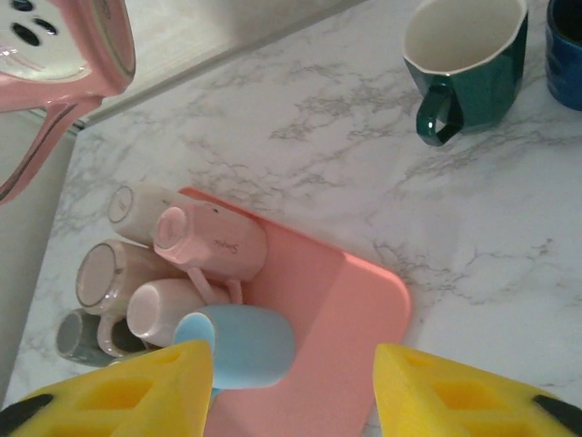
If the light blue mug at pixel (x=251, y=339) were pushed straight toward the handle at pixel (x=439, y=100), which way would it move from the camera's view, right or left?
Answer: right
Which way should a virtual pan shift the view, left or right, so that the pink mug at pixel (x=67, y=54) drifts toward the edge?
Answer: right
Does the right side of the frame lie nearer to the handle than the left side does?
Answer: yes
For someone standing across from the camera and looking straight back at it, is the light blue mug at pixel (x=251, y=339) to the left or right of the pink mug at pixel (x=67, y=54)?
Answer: left
